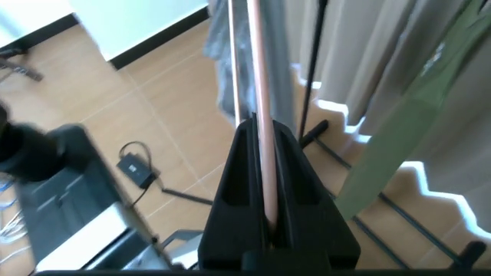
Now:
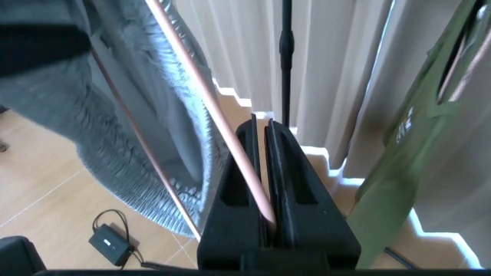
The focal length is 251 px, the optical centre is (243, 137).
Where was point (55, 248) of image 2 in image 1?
hidden
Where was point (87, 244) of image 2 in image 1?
[115, 168]
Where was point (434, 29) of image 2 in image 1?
out of view
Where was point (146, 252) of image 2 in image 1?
[167, 181]
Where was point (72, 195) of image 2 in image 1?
[101, 126]
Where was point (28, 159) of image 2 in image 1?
[61, 89]
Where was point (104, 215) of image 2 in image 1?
[130, 146]
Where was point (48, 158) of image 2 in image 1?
[80, 90]
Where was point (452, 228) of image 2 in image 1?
[457, 189]
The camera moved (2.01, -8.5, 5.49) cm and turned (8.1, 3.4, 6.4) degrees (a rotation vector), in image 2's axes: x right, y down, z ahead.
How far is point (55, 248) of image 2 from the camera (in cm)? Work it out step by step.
In image 1: hidden, so can't triangulate
Depth ~ 124.4 cm
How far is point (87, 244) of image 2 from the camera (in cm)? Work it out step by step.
In image 1: (115, 168)
Lens distortion: small
Corrected for the turn = (115, 168) rotated by (-8.1, -3.4, -6.4) degrees = (98, 223)
Disparity in y = 223 - 244 = -21 px
Pixels from centre = 223 - 137 = 86 px
Depth = (focal length * move down - pixels from centre * move ahead) / disparity = (251 * (-8.5) - 86 * 5.49) / (-21) = (-2133.5 - 472.14) / (-21) = -2605.64 / (-21) = 124.1 cm
